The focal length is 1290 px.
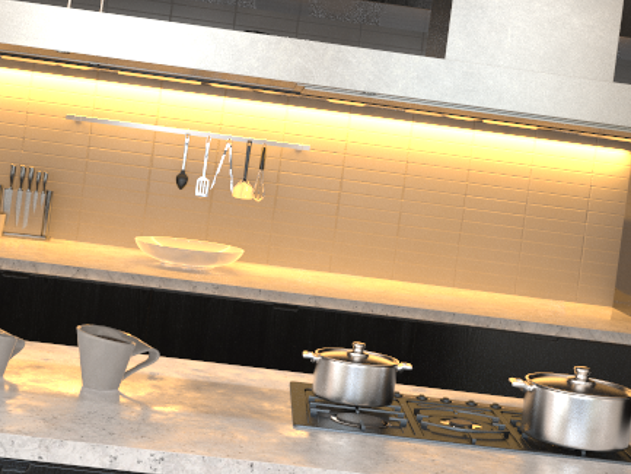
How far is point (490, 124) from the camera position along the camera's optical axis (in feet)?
20.6

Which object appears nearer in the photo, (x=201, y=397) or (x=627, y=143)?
(x=201, y=397)

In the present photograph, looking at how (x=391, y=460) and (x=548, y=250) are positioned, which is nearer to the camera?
(x=391, y=460)

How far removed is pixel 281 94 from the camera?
19.8 feet

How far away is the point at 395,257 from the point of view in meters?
6.33

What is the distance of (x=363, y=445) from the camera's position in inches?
110

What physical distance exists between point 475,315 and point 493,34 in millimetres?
2698

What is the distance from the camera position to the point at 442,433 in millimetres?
3009

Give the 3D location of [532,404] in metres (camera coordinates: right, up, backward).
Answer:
(0.50, -0.39, -3.00)

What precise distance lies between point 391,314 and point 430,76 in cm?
271

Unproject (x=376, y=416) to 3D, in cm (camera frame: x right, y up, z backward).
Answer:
(15, -42, -311)

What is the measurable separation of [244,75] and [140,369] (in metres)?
0.96

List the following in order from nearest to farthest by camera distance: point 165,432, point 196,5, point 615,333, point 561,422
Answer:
point 165,432 → point 561,422 → point 615,333 → point 196,5

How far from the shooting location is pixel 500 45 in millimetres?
2797

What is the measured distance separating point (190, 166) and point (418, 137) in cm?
112

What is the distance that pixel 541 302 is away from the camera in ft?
20.3

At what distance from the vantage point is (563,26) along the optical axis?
2.80m

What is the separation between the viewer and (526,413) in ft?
9.92

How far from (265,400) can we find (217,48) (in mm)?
903

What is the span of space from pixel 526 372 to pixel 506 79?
2822 millimetres

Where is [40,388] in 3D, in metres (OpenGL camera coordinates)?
(-0.62, -0.34, -2.97)

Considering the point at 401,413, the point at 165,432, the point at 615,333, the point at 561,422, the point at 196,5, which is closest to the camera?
the point at 165,432

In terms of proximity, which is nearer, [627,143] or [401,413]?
[401,413]
